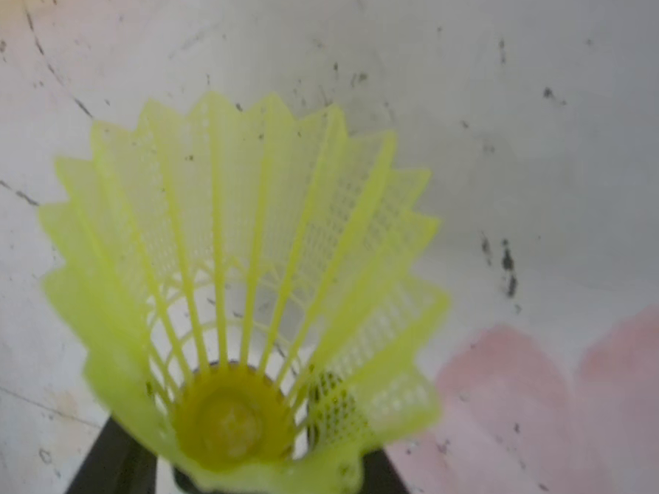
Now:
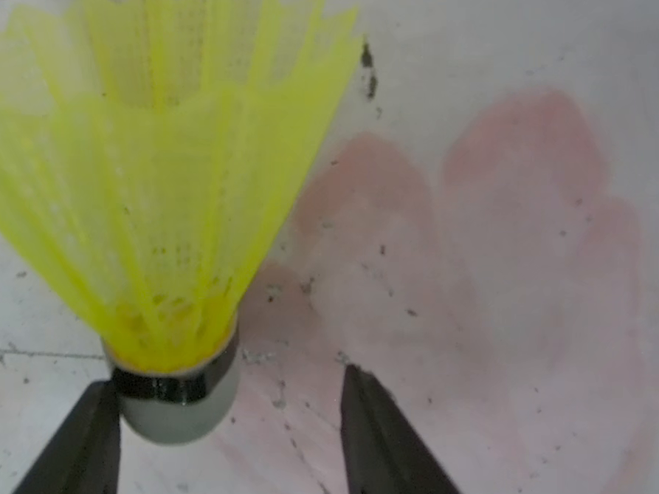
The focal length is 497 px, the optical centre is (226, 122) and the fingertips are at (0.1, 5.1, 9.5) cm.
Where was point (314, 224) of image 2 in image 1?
[452, 395]
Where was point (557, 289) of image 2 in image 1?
out of view
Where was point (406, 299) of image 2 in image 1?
[538, 474]
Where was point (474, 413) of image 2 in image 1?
out of view
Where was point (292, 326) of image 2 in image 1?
[428, 478]
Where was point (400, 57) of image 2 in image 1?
[539, 265]
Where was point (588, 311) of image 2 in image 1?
out of view
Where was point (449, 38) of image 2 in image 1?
[589, 253]
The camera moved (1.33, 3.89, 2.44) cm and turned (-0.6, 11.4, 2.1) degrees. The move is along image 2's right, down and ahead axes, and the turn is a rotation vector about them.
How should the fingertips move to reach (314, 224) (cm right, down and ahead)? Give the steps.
Same point in image 1: (452, 395)
Lens distortion: small, but non-square pixels can throw off triangulation
Depth ≈ 10.6 cm
Right of the camera ≈ 1.9 cm
Down from the camera ≈ 2.0 cm
Offset = (right, down, depth) - fingertips = (1.9, 2.0, 10.6) - (0.1, 5.1, 9.5) = (1.8, -3.1, 1.1) cm
Between the fingers? no
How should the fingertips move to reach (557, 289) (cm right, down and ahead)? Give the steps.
Same point in image 1: out of view, so can't triangulate
Depth ≈ 10.4 cm
Right of the camera ≈ 6.9 cm
Down from the camera ≈ 3.3 cm
Offset = (right, down, depth) - fingertips = (6.9, 3.3, 10.4) - (0.1, 5.1, 9.5) = (6.8, -1.8, 0.9) cm
Between the fingers? no
